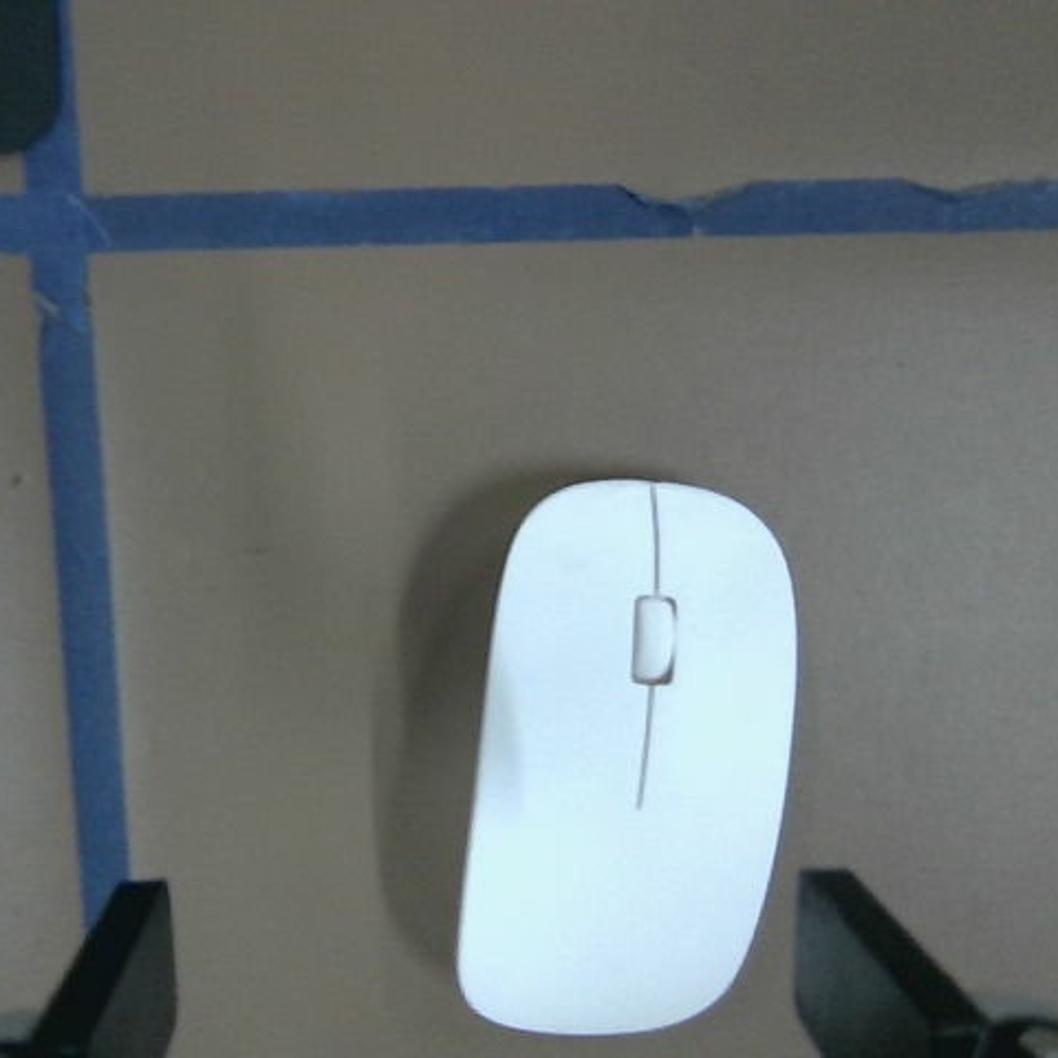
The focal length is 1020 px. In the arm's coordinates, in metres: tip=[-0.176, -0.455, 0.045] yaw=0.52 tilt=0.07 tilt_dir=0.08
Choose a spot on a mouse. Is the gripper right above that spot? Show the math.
Mouse: at (644, 638)
Where the gripper would land: (447, 794)
Gap right in the picture ≈ 0.033 m
Gap up in the picture ≈ 0.037 m
Picture right, in the arm's axes = (cos(yaw), sin(yaw)) = (cos(0.52), sin(0.52)) = (0.868, 0.497)
Picture up, in the arm's axes = (-sin(yaw), cos(yaw)) = (-0.497, 0.868)
Move = gap right × picture right + gap up × picture up = 0.033 × (0.868, 0.497) + 0.037 × (-0.497, 0.868) = (0.010, 0.049) m
New position = tip + move = (-0.176, -0.455) + (0.010, 0.049) = (-0.166, -0.406) m
Length of the move = √(0.010² + 0.049²) = 0.050 m
Lined up (within 0.02 m)? 0.050 ≥ 0.02, so no
